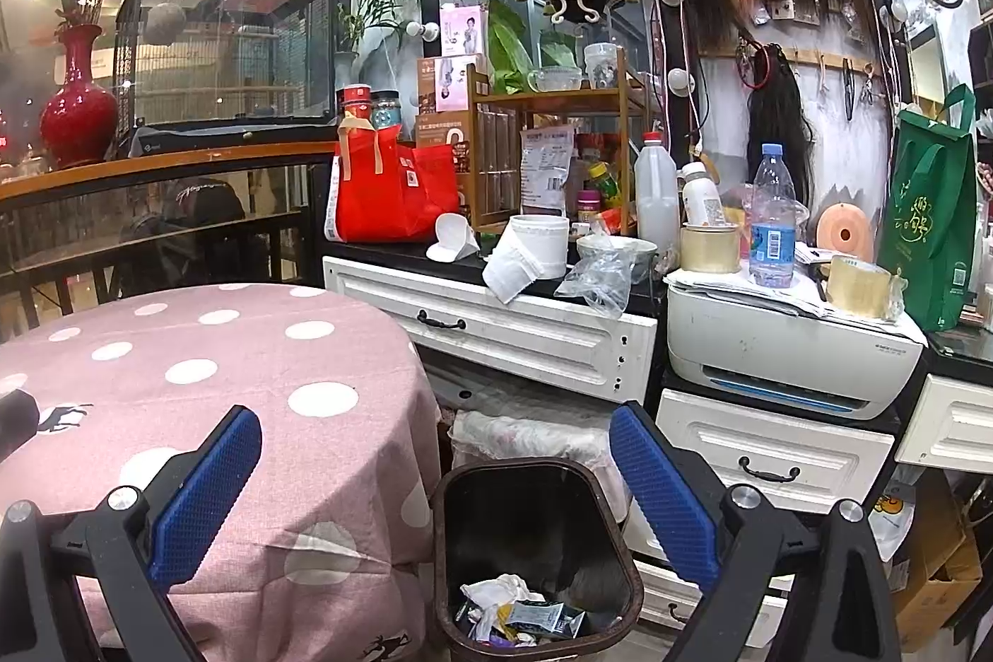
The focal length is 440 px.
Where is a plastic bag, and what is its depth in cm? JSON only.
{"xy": [602, 277], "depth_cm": 57.8}
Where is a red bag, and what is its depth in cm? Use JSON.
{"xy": [390, 191], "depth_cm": 90.2}
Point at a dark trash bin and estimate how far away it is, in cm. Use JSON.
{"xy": [535, 520], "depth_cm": 55.7}
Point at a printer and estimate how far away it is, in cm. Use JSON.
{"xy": [759, 344], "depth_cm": 43.9}
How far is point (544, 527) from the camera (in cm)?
55.3
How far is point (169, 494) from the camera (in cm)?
6.7
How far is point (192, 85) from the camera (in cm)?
89.9
